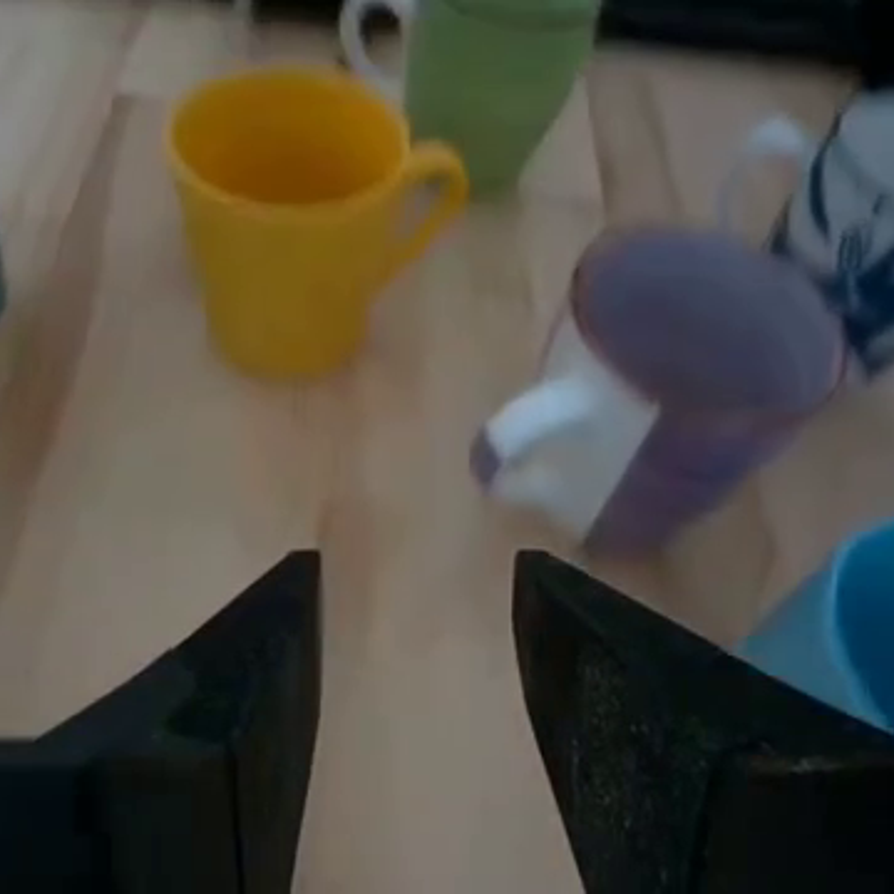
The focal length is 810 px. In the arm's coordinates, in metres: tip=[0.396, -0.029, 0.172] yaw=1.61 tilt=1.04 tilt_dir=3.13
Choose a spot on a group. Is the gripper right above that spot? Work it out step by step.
Group: pixel (704, 373)
Going straight down, the gripper lands at: (338, 881)
Offset right in the image ≈ 0.129 m
Offset up in the image ≈ 0.159 m
Image right, in the arm's axes = (cos(yaw), sin(yaw)) = (cos(1.61), sin(1.61)) = (-0.039, 0.999)
Image up, in the arm's axes = (-sin(yaw), cos(yaw)) = (-0.999, -0.039)
Move = offset right × image right + offset up × image up = 0.129 × (-0.039, 0.999) + 0.159 × (-0.999, -0.039) = (-0.164, 0.123) m
New position = tip + move = (0.396, -0.029) + (-0.164, 0.123) = (0.232, 0.094) m
Distance to move = √((-0.164)² + 0.123²) = 0.205 m
Lined up (within 0.02 m)? 0.205 ≥ 0.02, so no
